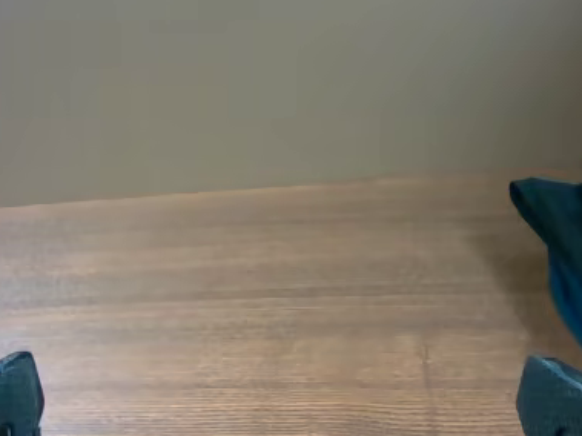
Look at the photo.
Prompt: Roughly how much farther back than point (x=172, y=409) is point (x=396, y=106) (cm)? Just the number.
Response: 23.5

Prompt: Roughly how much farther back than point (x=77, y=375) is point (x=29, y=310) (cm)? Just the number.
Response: 8.2

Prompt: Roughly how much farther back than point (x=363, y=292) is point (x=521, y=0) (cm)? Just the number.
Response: 8.2

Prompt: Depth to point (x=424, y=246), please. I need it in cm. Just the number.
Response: 47.6

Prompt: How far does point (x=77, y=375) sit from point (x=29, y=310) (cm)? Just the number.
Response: 11.9

